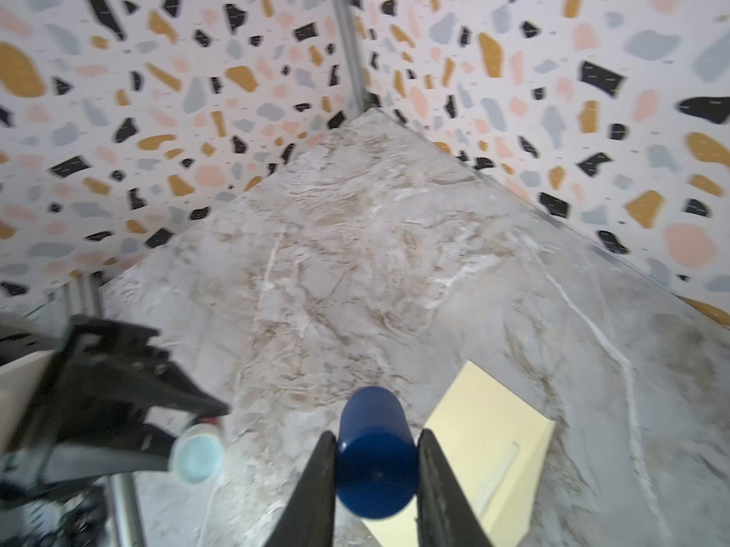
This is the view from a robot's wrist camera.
The blue cap near <375, 455> and the point at <555, 427>: which of them is farther from the lens? Answer: point at <555, 427>
How far off is the point at <598, 237> from whoever took this picture in cm? Answer: 47.2
Along the viewing direction, how far away is the point at <431, 445> in cm? Answer: 8.2
Which would the camera see as farther away: the point at <448, 235> or the point at <558, 429>? Answer: point at <448, 235>
Distance of the blue cap near <375, 455> relative to the point at <598, 237> in cm? Answer: 54.5
Looking at this photo, what's the depth of the point at <524, 399> in cm? Answer: 37.7
Compute the norm of the vector from the point at <431, 445> to the point at <280, 245>. [cm] Answer: 55.2
